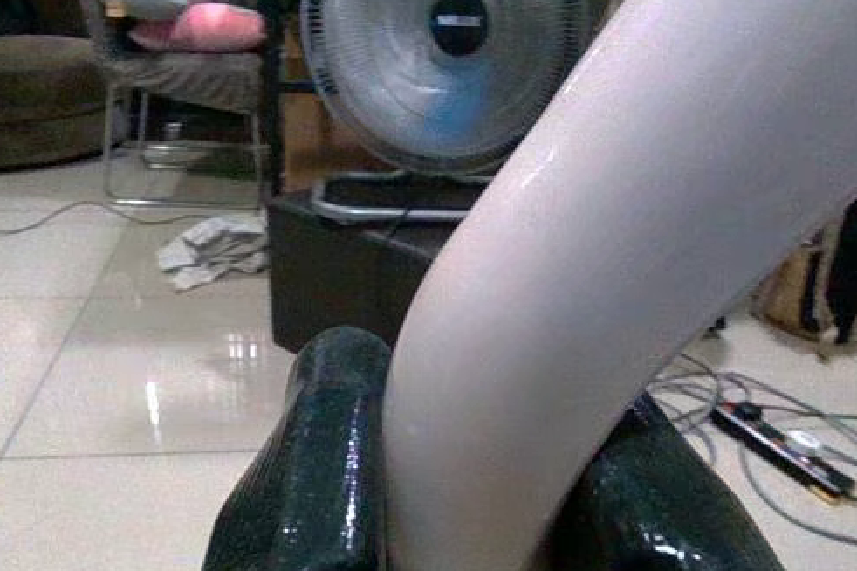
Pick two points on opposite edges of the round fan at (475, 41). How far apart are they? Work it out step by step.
Real size ~ 41.8 cm
Edge pixels: (304, 41), (578, 41)
Size in the image = 578 - 304 = 274 px
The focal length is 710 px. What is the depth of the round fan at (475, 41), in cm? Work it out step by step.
Depth = focal length * real size / size in the image = 710 * 41.8 / 274 = 108.3 cm
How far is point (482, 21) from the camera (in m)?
1.03
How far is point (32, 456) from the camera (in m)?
1.04
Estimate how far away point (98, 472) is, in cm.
101.7
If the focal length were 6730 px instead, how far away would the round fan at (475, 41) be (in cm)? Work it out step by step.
Depth = focal length * real size / size in the image = 6730 * 41.8 / 274 = 1026.7 cm
